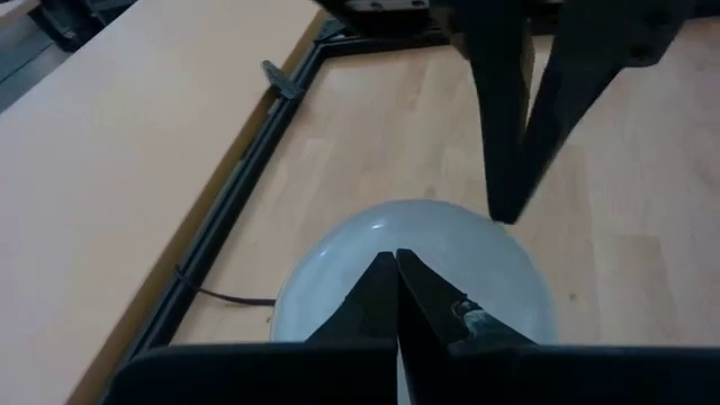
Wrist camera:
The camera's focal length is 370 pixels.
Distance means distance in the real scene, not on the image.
> Checking: how far is the point at (503, 195) from the point at (242, 136)?
About 37.1 cm, straight-line.
> Can you estimate how far the point at (647, 189) is from the point at (394, 302)?
approx 29.9 cm
> does the point at (242, 136) exceed 30 cm in distance from the camera
Return a boolean.
True
> I'd like the distance from the camera to the point at (162, 142).
I'd estimate 46.8 cm.
> For this image, determine the depth of the point at (503, 195).
The point at (503, 195) sits about 13.0 cm away.
> What is the distance between the camera and the point at (394, 302)?
7.3 cm, roughly.
> depth from camera for the point at (647, 189)
Looks like 27.9 cm.
> Tell me the distance from the viewpoint to the point at (309, 123).
It's roughly 44.1 cm from the lens.
